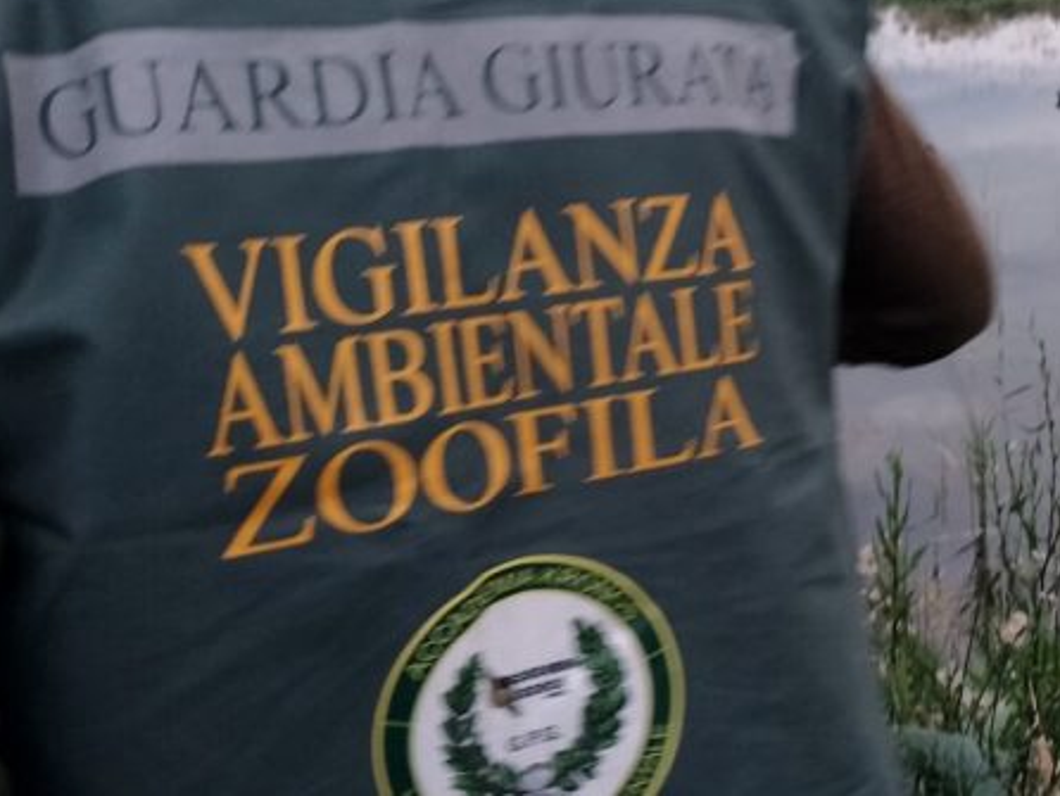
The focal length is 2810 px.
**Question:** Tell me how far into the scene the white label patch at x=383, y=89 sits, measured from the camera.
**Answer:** I'd estimate 122.1 cm.

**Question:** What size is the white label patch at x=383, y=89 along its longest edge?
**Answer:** Best guess, 34.0 cm.

